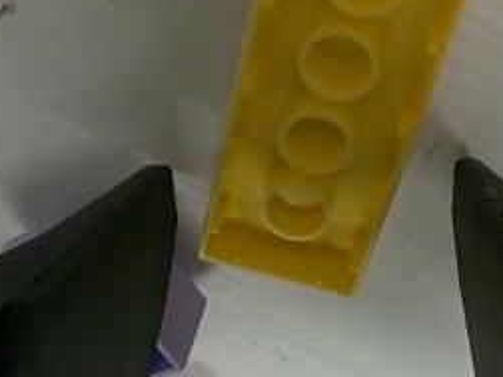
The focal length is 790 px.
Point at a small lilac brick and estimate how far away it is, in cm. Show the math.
Pixel: (184, 308)
Edge pixels: (170, 371), (189, 277)
Size in pixels = √((189 - 170)² + (371 - 277)²) = 96 px
Actual size ≈ 1.9 cm
Depth = focal length · actual size / size in pixels = 790 · 1.9 / 96 = 15.6 cm
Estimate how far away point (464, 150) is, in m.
0.148
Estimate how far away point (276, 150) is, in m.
0.141
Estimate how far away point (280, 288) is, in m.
0.170
